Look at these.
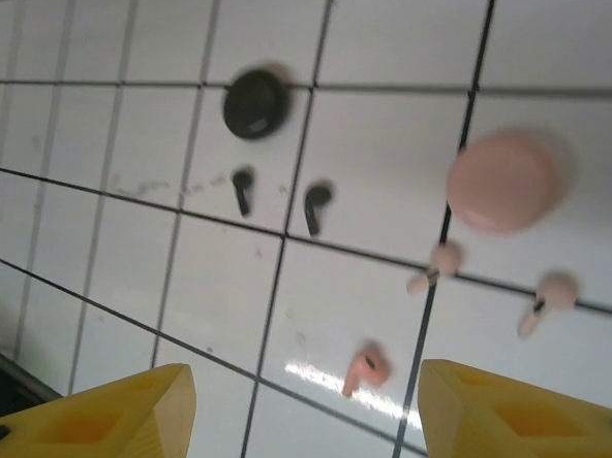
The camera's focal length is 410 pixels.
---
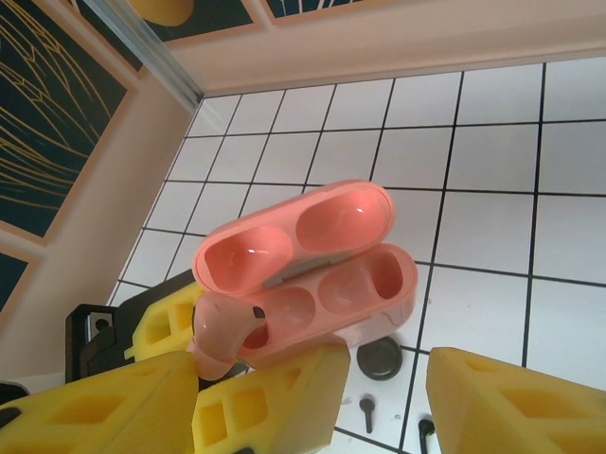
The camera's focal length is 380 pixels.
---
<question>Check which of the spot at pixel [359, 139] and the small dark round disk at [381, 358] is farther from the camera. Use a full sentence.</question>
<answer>Of the pair the spot at pixel [359, 139] and the small dark round disk at [381, 358], the one farther out is the spot at pixel [359, 139].</answer>
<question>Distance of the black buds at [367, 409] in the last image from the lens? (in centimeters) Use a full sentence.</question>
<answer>From the lens, the black buds at [367, 409] in the last image is about 39.2 cm away.</answer>
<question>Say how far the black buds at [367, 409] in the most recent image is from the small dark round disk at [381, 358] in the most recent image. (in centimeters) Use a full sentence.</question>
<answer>Taking depth into account, the black buds at [367, 409] in the most recent image and the small dark round disk at [381, 358] in the most recent image are 5.4 cm apart.</answer>
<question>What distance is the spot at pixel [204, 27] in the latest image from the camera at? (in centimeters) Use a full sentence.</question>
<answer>In camera coordinates, the spot at pixel [204, 27] in the latest image has a depth of 65.1 cm.</answer>
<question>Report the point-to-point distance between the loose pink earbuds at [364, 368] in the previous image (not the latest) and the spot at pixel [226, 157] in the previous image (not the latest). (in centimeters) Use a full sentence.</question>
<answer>The actual distance between the loose pink earbuds at [364, 368] in the previous image (not the latest) and the spot at pixel [226, 157] in the previous image (not the latest) is close to 17.5 cm.</answer>
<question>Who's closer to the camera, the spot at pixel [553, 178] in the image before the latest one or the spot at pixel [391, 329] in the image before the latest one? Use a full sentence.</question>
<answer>In the depth comparison of the spot at pixel [553, 178] in the image before the latest one and the spot at pixel [391, 329] in the image before the latest one, the closer one is the spot at pixel [553, 178] in the image before the latest one.</answer>
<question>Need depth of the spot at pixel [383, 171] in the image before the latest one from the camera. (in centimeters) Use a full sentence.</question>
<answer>The z-distance from the camera to the spot at pixel [383, 171] in the image before the latest one is 24.4 cm.</answer>
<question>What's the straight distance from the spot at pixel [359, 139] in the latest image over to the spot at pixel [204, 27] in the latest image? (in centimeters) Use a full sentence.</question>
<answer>Measured point to point, the spot at pixel [359, 139] in the latest image and the spot at pixel [204, 27] in the latest image are 34.9 cm apart.</answer>
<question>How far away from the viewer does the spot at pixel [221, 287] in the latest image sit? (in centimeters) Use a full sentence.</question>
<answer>The depth at the spot at pixel [221, 287] in the latest image is 10.5 cm.</answer>
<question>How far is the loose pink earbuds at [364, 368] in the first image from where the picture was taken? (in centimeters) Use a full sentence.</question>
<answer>The depth of the loose pink earbuds at [364, 368] in the first image is 23.1 cm.</answer>
